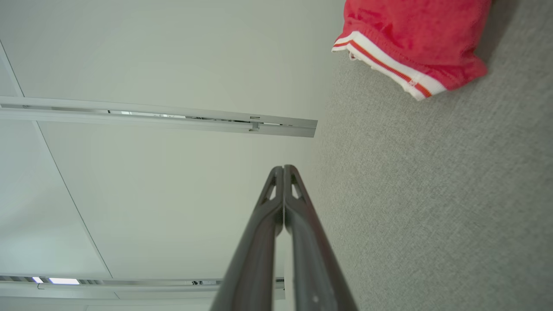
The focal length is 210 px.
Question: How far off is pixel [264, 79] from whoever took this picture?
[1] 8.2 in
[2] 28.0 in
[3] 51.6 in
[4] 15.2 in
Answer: [2]

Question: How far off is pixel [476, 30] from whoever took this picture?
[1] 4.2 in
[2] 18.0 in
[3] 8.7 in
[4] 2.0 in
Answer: [1]

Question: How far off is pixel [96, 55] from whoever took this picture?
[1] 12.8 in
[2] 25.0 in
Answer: [2]

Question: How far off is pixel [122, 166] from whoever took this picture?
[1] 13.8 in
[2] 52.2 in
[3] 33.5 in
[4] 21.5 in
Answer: [3]

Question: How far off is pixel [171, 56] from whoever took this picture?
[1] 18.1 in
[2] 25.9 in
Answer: [2]

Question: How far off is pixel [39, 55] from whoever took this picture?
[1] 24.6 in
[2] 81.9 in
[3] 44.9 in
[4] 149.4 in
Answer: [1]

